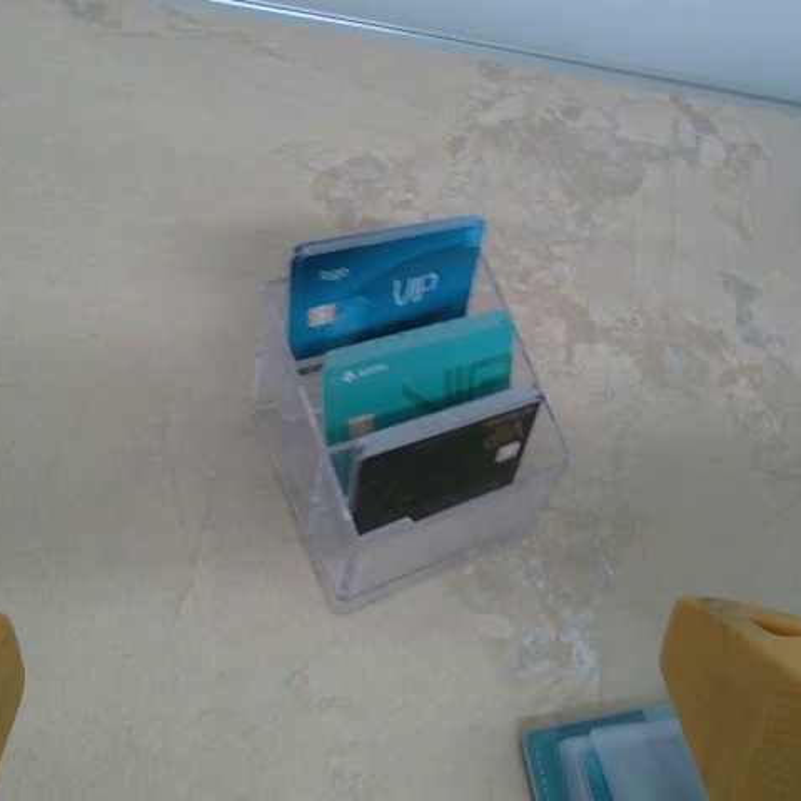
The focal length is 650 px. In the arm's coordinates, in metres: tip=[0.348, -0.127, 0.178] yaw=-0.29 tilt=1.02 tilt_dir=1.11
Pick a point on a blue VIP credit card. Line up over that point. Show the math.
Blue VIP credit card: at (371, 284)
Going straight down, the gripper lands at: (205, 720)
Error right in the picture ≈ 0.041 m
Error up in the picture ≈ 0.151 m
Picture right, in the arm's axes = (cos(yaw), sin(yaw)) = (cos(-0.29), sin(-0.29)) = (0.958, -0.286)
Picture up, in the arm's axes = (-sin(yaw), cos(yaw)) = (0.286, 0.958)
Move = error right × picture right + error up × picture up = 0.041 × (0.958, -0.286) + 0.151 × (0.286, 0.958) = (0.082, 0.133) m
New position = tip + move = (0.348, -0.127) + (0.082, 0.133) = (0.430, 0.006) m
Distance to move = √(0.082² + 0.133²) = 0.156 m
Already lined up (within 0.02 m)? 0.156 ≥ 0.02, so no
